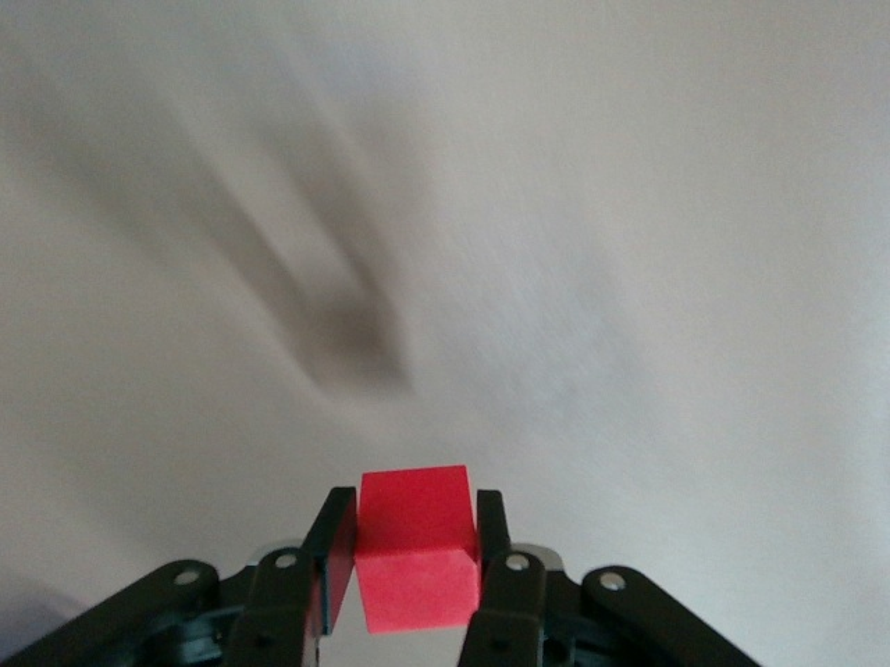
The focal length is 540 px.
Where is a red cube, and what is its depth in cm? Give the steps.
Position in the image: (413, 546)
Edges: (409, 470), (422, 628)
Size in the image = √((422 - 409)² + (628 - 470)²) = 159 px
Physical size ≈ 4.6 cm
Distance from the camera = focal length × physical size / size in the image = 540 × 4.6 / 159 = 15.6 cm
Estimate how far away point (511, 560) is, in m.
0.118
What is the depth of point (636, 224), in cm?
20.7
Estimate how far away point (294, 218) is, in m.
0.194
